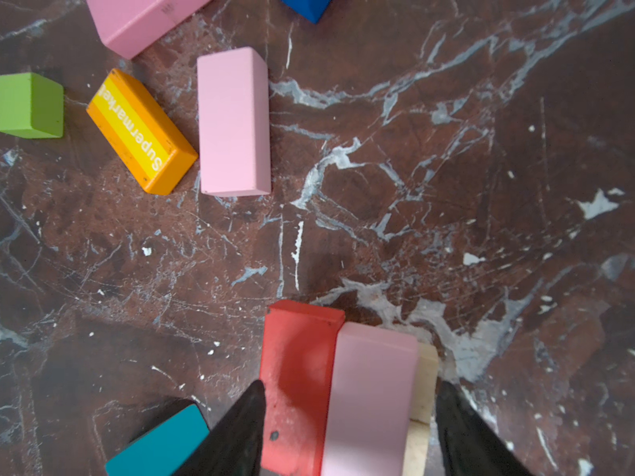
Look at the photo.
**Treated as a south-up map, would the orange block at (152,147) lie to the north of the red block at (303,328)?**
No

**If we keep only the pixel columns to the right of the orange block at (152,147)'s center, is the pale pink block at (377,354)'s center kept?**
Yes

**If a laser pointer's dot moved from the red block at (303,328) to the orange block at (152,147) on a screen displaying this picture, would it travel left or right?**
Left

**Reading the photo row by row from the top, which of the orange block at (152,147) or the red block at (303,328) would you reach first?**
The orange block

